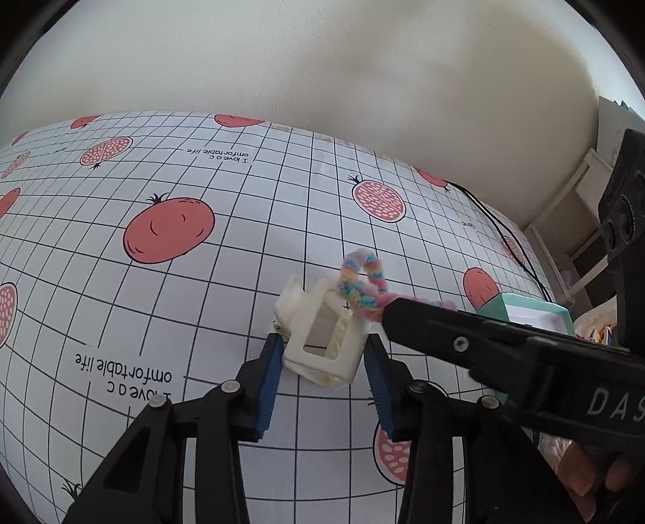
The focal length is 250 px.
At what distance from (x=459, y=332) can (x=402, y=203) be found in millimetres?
215

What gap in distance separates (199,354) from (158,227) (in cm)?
9.8

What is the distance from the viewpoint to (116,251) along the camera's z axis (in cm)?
12.6

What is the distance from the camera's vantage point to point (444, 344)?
77 mm

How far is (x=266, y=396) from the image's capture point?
0.264 ft

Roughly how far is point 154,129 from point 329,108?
25.3 cm

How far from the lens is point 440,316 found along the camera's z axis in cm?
8.3

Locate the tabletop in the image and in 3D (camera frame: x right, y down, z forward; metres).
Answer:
(161, 322), at (-0.089, 0.025, 0.115)

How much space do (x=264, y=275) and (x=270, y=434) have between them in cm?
9.4

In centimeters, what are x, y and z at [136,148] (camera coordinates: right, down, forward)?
(-20.2, -14.1, 18.7)

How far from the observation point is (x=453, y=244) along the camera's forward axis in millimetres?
247

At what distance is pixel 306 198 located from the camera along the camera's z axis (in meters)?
0.210

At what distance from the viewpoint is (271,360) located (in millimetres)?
97

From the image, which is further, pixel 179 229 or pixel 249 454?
pixel 179 229

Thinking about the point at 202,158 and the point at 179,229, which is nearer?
the point at 179,229

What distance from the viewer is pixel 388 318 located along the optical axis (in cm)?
10.0

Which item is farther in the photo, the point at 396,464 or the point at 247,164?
the point at 247,164

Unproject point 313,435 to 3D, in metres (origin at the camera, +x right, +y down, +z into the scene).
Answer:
(-0.004, 0.081, 0.108)
